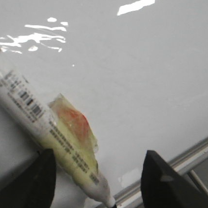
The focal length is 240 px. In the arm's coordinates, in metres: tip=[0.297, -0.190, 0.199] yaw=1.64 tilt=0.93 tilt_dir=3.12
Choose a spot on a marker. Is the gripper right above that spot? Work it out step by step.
Marker: at (37, 115)
Spot straight below the gripper: (92, 180)
Error right in the picture ≈ -0.032 m
Error up in the picture ≈ 0.019 m
Picture right, in the arm's axes = (cos(yaw), sin(yaw)) = (cos(1.64), sin(1.64)) = (-0.069, 0.998)
Picture up, in the arm's axes = (-sin(yaw), cos(yaw)) = (-0.998, -0.069)
Move = error right × picture right + error up × picture up = -0.032 × (-0.069, 0.998) + 0.019 × (-0.998, -0.069) = (-0.017, -0.033) m
New position = tip + move = (0.297, -0.190) + (-0.017, -0.033) = (0.280, -0.223) m
Length of the move = √((-0.017)² + (-0.033)²) = 0.037 m
Lined up (within 0.02 m)? 0.037 ≥ 0.02, so no
